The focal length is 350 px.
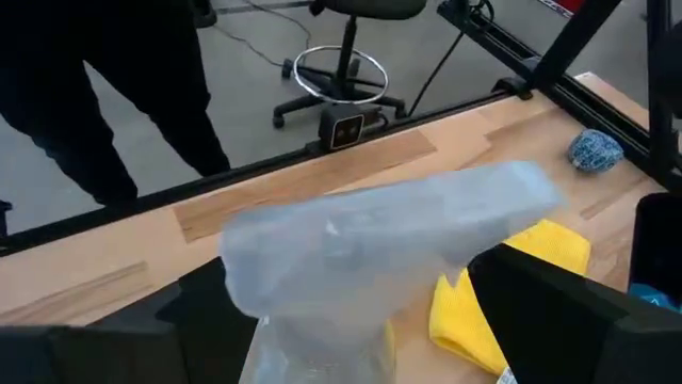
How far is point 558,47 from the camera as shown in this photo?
58.6 centimetres

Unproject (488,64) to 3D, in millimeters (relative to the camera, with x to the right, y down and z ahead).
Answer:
(1052, -903, 2404)

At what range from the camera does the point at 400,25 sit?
2.526 m

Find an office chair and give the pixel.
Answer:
(350, 64)

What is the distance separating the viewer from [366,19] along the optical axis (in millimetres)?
2479

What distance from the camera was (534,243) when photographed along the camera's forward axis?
15.50 inches

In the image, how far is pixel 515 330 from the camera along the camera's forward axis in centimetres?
8.2

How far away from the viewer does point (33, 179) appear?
1.253 meters

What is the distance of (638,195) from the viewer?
1.649ft

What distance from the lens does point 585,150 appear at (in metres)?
0.501

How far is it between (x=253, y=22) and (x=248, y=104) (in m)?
0.862

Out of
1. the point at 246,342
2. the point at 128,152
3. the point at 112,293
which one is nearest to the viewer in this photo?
the point at 246,342

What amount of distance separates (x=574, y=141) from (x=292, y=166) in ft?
1.398

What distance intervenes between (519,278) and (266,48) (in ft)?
7.559

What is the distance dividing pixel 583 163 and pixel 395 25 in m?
2.336

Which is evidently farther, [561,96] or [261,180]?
[561,96]

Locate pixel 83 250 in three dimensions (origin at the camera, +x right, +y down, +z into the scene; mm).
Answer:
(-229, 51, 308)

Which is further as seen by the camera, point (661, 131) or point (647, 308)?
point (661, 131)
